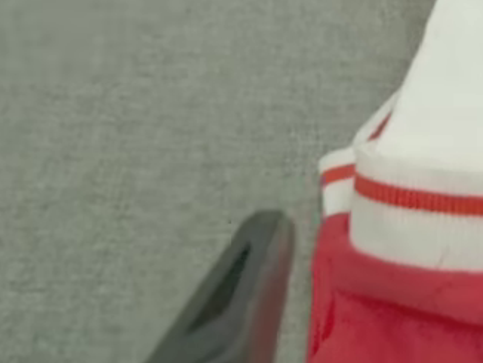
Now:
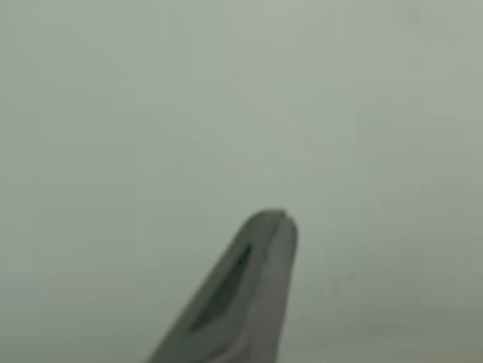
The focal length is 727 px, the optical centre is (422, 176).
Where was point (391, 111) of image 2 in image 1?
out of view
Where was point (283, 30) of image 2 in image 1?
out of view
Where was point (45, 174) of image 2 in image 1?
out of view
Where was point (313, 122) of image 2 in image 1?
out of view
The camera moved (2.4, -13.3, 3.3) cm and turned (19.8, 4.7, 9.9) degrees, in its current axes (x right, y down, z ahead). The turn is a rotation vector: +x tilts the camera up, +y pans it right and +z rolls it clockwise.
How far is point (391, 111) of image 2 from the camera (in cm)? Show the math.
Same point in image 1: out of view, so can't triangulate
Depth by eye ~ 53.5 cm
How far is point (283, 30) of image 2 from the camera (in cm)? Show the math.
Same point in image 1: out of view, so can't triangulate
Depth by eye ~ 48.8 cm
